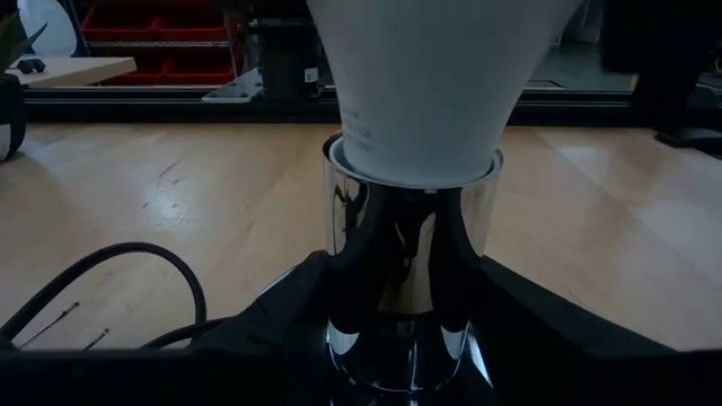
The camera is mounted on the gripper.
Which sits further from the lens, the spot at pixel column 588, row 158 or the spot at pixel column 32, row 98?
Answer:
the spot at pixel column 32, row 98
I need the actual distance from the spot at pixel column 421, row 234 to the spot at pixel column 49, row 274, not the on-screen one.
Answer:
8.3 inches
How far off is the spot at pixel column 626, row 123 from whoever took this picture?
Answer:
15.6 inches
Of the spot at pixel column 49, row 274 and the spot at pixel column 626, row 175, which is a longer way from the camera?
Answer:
the spot at pixel column 626, row 175
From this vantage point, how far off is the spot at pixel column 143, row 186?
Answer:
11.0 inches
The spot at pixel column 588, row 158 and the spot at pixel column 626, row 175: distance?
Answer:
1.5 inches
